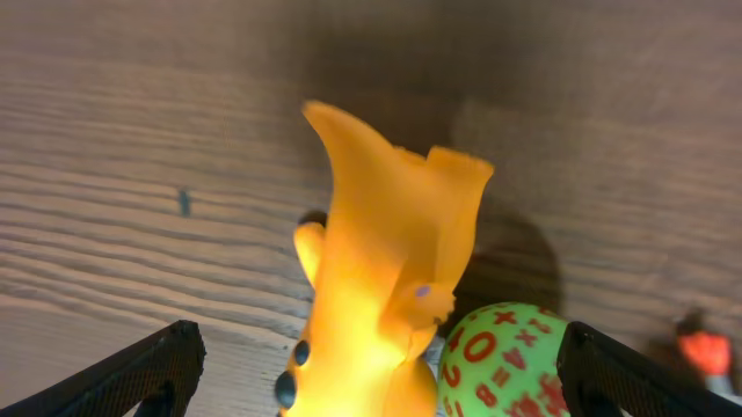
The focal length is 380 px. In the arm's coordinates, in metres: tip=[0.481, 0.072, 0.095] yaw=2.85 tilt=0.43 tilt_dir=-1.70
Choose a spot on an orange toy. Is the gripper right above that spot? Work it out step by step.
Orange toy: at (385, 260)
Where the gripper would land: (380, 297)
Offset right in the image ≈ 0.002 m
Offset up in the image ≈ 0.014 m
Image right, in the arm's axes = (cos(yaw), sin(yaw)) = (cos(2.85), sin(2.85)) = (-0.958, 0.287)
Image up, in the arm's axes = (-sin(yaw), cos(yaw)) = (-0.287, -0.958)
Move = offset right × image right + offset up × image up = 0.002 × (-0.958, 0.287) + 0.014 × (-0.287, -0.958) = (-0.006, -0.013) m
Target = tip + move = (0.481, 0.072) + (-0.006, -0.013) = (0.475, 0.059) m
Length of the move = √((-0.006)² + (-0.013)²) = 0.014 m
Lined up (within 0.02 m)? 0.014 < 0.02, so yes
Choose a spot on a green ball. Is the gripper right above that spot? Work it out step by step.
Green ball: at (499, 380)
Where the gripper would land: (380, 297)
Offset right in the image ≈ 0.045 m
Offset up in the image ≈ -0.030 m
Image right, in the arm's axes = (cos(yaw), sin(yaw)) = (cos(2.85), sin(2.85)) = (-0.958, 0.287)
Image up, in the arm's axes = (-sin(yaw), cos(yaw)) = (-0.287, -0.958)
Move = offset right × image right + offset up × image up = 0.045 × (-0.958, 0.287) + (-0.030) × (-0.287, -0.958) = (-0.034, 0.042) m
Target = tip + move = (0.481, 0.072) + (-0.034, 0.042) = (0.447, 0.114) m
Length of the move = √((-0.034)² + 0.042²) = 0.054 m
Lined up (within 0.02 m)? 0.054 ≥ 0.02, so no
